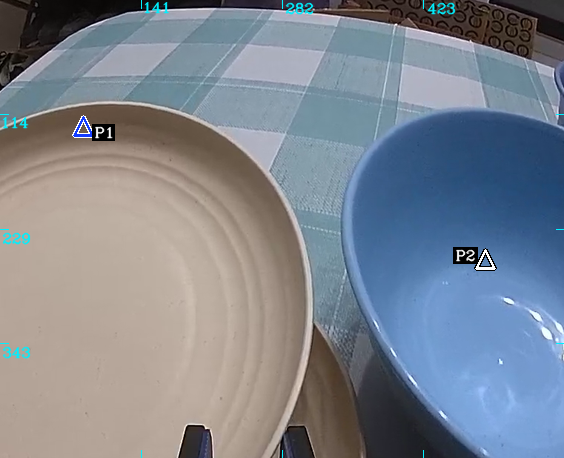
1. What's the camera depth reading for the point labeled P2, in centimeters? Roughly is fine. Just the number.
21
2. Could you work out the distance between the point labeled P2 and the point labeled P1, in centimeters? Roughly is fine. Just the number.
20
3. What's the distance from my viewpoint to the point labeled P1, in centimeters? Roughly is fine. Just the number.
19
